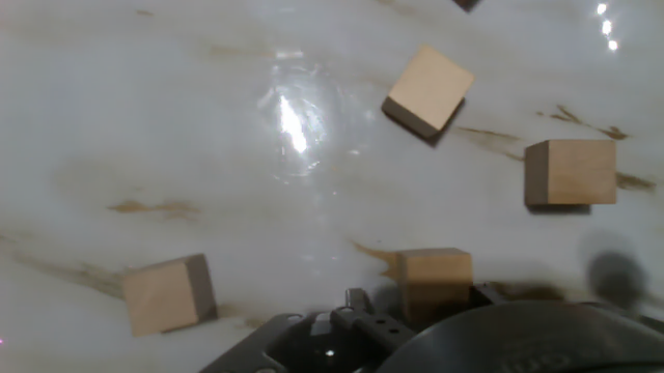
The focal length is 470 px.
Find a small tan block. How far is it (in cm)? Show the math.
Pixel: (169, 294)
Endpoints: (127, 305), (211, 286)
Apparent size = sqrt((211 - 127)^2 + (305 - 286)^2) = 86 px
Actual size: about 3.9 cm
Distance = focal length * actual size / apparent size = 470 * 3.9 / 86 = 21.3 cm
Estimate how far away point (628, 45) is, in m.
0.246
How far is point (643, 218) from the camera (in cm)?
24.4
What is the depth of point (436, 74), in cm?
21.5
